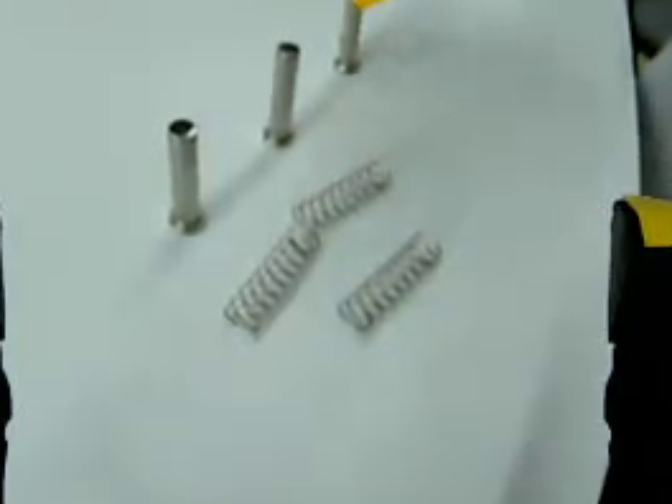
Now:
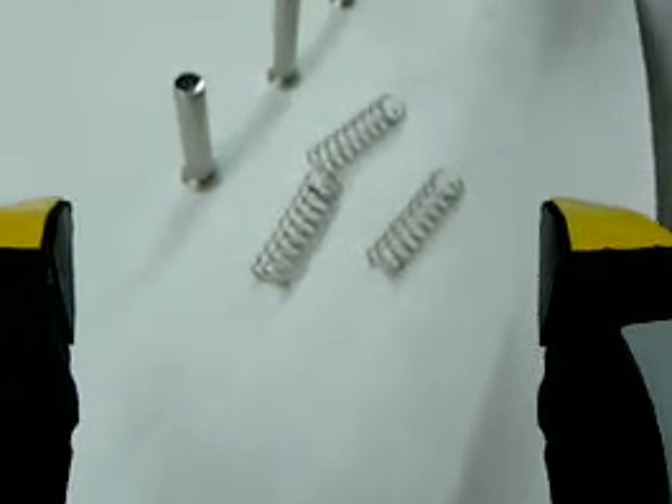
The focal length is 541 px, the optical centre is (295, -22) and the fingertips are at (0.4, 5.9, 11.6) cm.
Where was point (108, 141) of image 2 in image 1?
[101, 177]
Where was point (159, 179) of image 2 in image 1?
[146, 218]
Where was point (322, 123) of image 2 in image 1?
[310, 182]
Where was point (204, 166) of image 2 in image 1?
[192, 210]
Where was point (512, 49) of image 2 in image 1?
[505, 123]
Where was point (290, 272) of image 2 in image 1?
[261, 318]
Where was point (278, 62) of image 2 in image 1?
[274, 121]
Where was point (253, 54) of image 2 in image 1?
[250, 112]
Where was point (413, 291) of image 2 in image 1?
[381, 347]
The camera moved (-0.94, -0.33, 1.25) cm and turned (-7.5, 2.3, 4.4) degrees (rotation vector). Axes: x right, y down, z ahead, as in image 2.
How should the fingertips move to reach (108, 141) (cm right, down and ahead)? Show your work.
In image 1: (101, 177)
Lens distortion: too large to triangulate
Estimated depth ~ 23.3 cm
Right of the camera ~ -8.7 cm
Down from the camera ~ 7.6 cm
From the fingertips = (right, down, depth) - fingertips = (-8.7, 7.6, 23.3) - (0.4, 5.9, 11.6) = (-9.1, 1.7, 11.7) cm
Is that point where the fingertips would close? no
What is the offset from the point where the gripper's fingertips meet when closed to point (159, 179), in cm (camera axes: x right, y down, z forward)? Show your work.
In image 1: (146, 218)
Lens distortion: too large to triangulate
Estimated depth ~ 21.9 cm
Right of the camera ~ -5.9 cm
Down from the camera ~ 8.8 cm
From the fingertips = (right, down, depth) - fingertips = (-5.9, 8.8, 21.9) - (0.4, 5.9, 11.6) = (-6.3, 2.9, 10.3) cm
Is that point where the fingertips would close? no
